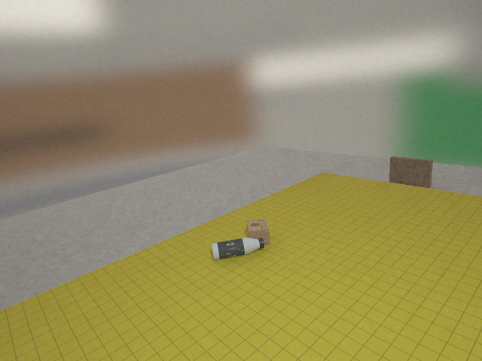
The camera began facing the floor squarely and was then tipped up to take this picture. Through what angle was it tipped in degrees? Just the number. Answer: 73
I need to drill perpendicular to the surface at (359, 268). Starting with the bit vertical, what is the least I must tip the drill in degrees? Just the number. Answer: 0
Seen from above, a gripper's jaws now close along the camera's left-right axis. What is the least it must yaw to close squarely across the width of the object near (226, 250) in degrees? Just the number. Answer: 82
